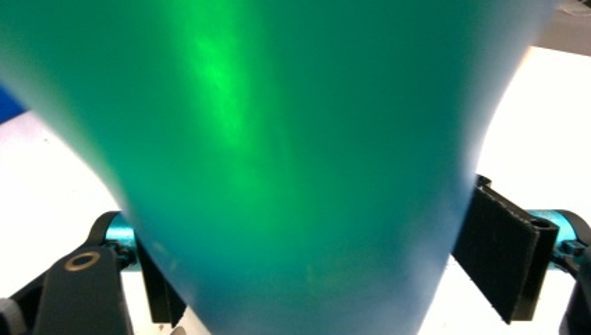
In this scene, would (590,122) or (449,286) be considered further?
(590,122)

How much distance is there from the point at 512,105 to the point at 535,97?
2.2 cm

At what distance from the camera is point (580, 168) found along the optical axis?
184mm

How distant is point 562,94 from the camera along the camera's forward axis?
0.758 ft

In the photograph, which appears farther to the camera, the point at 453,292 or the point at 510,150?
the point at 510,150

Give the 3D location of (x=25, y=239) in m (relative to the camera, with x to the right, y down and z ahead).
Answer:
(-0.164, 0.044, 0.183)

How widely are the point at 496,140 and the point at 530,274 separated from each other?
16.4 cm

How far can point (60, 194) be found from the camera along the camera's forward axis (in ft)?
0.674

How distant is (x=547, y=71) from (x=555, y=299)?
0.204 metres

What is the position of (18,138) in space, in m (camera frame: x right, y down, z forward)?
(-0.232, -0.024, 0.253)

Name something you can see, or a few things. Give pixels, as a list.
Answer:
- bottle (293, 161)

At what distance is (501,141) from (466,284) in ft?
0.366

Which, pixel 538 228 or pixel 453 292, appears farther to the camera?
pixel 453 292

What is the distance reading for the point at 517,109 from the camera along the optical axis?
224 mm

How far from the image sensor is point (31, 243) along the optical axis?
181mm

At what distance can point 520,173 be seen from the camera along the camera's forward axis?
7.32 inches

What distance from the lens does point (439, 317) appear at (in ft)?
0.448

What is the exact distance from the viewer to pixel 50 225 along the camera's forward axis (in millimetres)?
189
